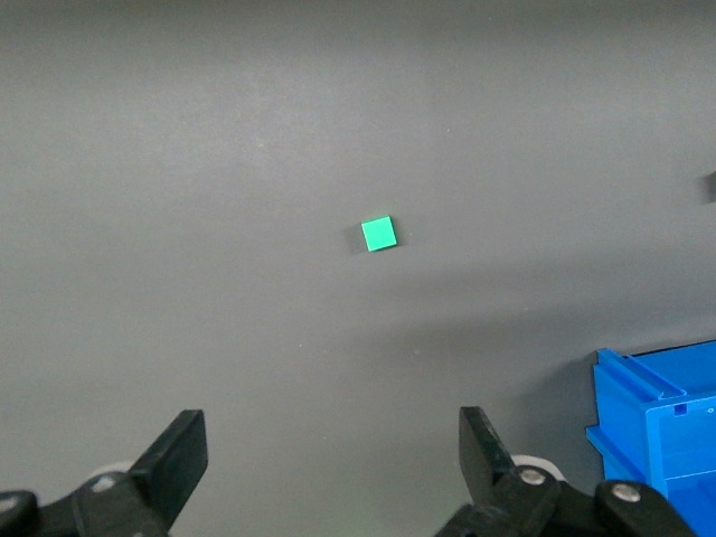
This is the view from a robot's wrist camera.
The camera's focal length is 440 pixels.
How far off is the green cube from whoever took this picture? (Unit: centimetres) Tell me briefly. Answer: Around 55.2cm.
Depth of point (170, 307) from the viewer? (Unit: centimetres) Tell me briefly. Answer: Depth: 58.2cm.
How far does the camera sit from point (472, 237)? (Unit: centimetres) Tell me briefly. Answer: 56.5cm.
